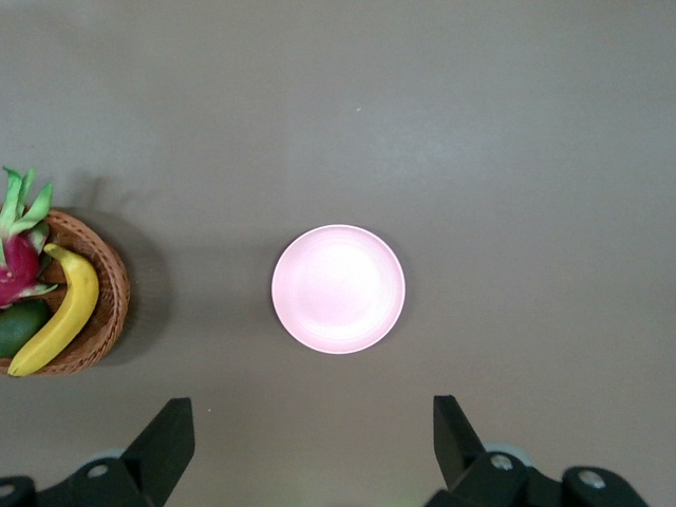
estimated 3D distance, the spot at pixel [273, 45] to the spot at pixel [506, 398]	25 inches
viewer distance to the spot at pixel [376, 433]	26 inches
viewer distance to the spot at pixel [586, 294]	24 inches
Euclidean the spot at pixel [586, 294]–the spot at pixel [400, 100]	16 inches
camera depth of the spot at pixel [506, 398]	25 inches
